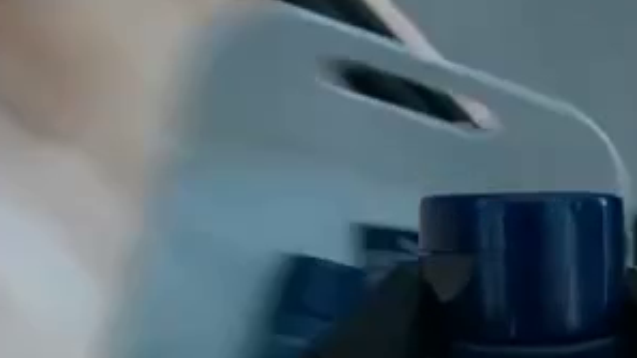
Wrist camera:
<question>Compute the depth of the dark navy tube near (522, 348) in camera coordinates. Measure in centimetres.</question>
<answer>roughly 8.2 cm</answer>
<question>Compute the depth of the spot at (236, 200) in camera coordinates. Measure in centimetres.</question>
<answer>roughly 25.7 cm</answer>
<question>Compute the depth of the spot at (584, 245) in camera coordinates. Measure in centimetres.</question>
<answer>roughly 8.2 cm</answer>
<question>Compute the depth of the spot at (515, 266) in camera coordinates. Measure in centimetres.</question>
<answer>roughly 8.3 cm</answer>
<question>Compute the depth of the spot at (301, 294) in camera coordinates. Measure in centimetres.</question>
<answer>roughly 24.0 cm</answer>
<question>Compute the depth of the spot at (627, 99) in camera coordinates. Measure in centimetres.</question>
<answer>roughly 153.3 cm</answer>
